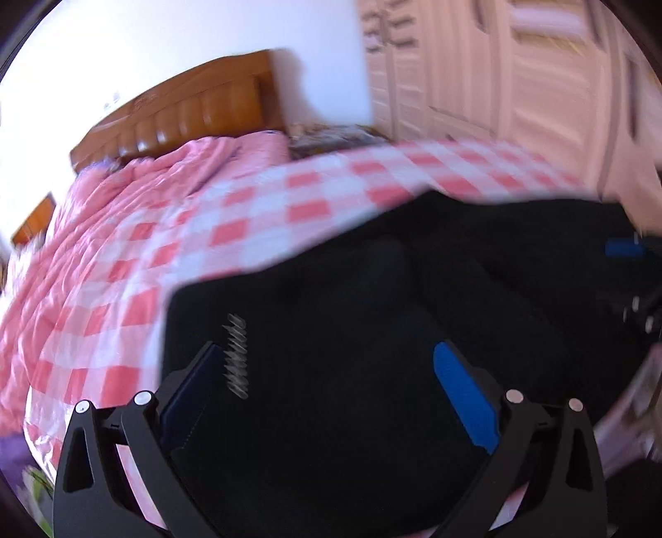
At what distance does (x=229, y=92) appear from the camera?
115.1cm

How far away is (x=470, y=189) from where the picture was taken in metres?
0.321

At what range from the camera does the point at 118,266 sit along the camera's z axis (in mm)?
327

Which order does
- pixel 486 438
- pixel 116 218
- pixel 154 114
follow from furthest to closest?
pixel 154 114 → pixel 116 218 → pixel 486 438

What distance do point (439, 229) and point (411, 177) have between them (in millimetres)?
156

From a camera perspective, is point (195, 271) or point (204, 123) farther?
point (204, 123)

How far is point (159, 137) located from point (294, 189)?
1516mm

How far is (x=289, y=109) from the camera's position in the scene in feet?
4.666

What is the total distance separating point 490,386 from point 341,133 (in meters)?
1.615

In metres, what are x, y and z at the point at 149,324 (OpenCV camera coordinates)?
(-0.198, 0.057, 0.225)

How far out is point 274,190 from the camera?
388 mm

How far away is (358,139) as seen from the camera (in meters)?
1.297

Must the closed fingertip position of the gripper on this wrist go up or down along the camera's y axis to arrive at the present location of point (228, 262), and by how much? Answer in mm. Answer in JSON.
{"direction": "up", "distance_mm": 46}

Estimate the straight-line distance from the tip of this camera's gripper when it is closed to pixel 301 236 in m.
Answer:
0.177

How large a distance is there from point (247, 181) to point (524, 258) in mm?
452

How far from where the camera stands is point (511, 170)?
36.5cm

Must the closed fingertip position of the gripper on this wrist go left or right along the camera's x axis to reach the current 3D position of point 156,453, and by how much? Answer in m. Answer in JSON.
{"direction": "left", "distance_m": 0.043}

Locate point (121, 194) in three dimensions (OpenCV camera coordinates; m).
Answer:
(-0.935, -0.350, 0.820)

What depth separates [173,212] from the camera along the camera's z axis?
0.432 meters

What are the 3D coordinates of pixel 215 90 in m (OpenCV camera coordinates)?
(-0.686, -1.097, 1.128)

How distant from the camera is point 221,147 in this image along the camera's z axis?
1.015 m

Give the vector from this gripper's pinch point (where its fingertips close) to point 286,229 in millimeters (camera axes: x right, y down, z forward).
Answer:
(-52, -87, 171)

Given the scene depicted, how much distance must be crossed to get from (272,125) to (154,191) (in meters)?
0.959

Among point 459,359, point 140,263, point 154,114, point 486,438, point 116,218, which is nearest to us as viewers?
point 486,438

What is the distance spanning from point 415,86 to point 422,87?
0.061 m

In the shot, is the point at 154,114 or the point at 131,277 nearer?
the point at 131,277
